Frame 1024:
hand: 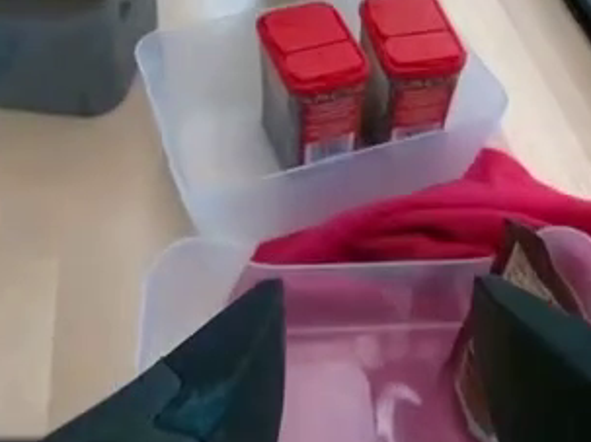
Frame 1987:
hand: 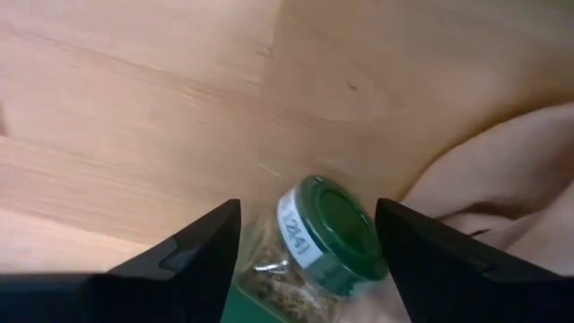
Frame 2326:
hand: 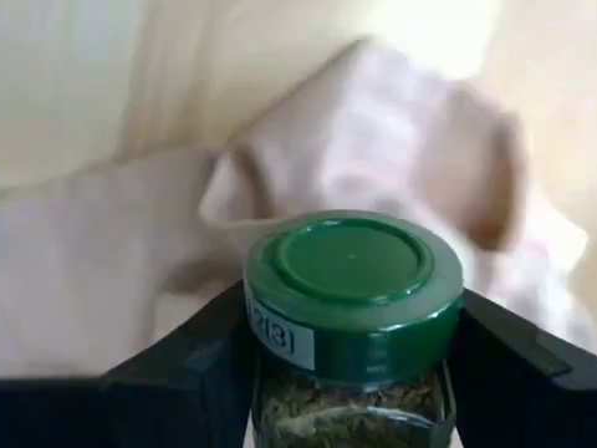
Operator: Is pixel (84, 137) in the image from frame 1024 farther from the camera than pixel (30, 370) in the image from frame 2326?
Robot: yes
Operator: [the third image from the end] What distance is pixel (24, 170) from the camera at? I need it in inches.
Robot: 15.7
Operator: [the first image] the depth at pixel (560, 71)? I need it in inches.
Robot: 18.0
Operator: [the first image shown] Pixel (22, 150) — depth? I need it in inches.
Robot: 16.1
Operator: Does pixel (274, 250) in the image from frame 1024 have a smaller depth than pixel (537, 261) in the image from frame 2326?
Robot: no
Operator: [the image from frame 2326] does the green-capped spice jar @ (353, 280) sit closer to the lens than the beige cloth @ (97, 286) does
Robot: yes
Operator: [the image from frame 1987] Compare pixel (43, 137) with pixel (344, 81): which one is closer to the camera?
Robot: pixel (344, 81)
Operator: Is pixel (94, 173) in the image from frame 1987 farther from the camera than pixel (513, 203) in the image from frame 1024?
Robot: no
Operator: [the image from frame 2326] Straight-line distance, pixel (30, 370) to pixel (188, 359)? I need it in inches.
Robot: 5.0
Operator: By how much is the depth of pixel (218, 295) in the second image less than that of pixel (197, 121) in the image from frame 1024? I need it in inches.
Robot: 14.1
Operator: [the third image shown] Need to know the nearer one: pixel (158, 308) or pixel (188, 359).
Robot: pixel (188, 359)
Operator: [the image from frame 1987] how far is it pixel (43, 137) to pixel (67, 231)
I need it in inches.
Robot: 2.2
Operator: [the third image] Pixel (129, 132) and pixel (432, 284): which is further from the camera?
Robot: pixel (129, 132)
